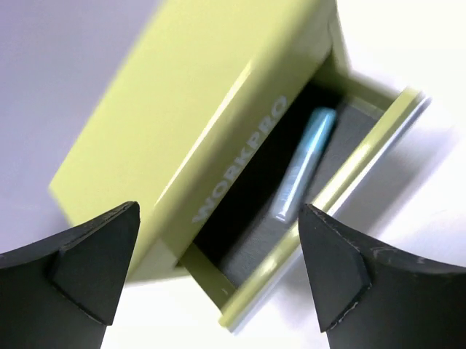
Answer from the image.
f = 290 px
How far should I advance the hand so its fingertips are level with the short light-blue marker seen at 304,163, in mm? Approximately 106 millimeters.
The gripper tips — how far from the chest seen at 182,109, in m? 0.108 meters away.
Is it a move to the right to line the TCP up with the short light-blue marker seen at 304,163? yes
